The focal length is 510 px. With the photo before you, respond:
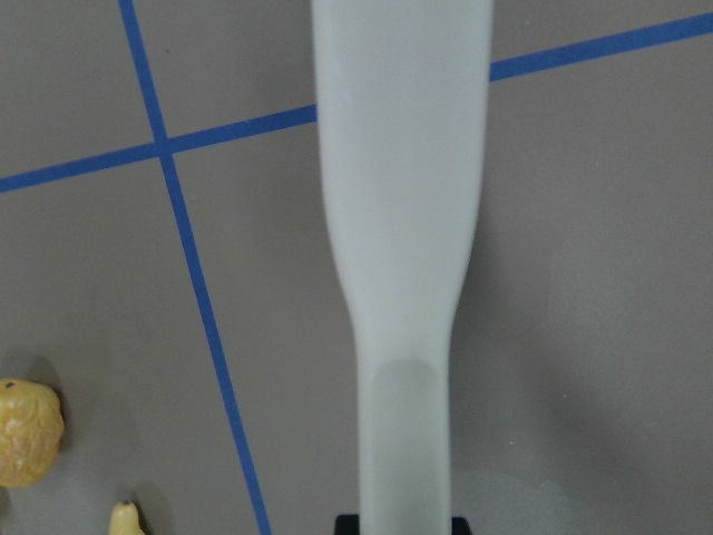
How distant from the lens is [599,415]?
1.114ft

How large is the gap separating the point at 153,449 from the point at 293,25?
344 millimetres

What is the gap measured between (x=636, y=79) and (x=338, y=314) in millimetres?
232

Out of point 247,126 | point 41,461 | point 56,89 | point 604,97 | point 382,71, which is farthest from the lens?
point 41,461

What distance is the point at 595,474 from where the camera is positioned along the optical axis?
350 millimetres

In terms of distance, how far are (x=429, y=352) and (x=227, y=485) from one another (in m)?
0.352

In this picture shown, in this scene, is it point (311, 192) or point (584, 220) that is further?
point (311, 192)

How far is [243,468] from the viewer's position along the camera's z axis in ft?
1.343

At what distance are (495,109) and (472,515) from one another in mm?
285

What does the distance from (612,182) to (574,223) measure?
32 mm

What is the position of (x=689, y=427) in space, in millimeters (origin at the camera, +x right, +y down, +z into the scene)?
(212, 104, 329)

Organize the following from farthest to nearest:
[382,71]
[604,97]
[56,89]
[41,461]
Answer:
[41,461]
[56,89]
[604,97]
[382,71]

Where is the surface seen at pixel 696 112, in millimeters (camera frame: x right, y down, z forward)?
(190, -86, 287)

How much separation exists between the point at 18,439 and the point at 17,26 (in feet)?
0.991

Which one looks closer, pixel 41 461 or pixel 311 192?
pixel 311 192

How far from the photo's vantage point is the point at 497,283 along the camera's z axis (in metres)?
0.333

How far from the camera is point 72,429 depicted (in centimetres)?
43.7

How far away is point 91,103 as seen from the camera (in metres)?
0.362

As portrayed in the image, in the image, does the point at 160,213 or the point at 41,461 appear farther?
the point at 41,461

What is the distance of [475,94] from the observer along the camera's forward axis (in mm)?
123

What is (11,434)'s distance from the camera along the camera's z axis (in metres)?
0.387

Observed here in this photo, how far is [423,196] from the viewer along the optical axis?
11.9cm

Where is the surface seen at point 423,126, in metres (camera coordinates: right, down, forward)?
(0.015, -0.032, 0.117)
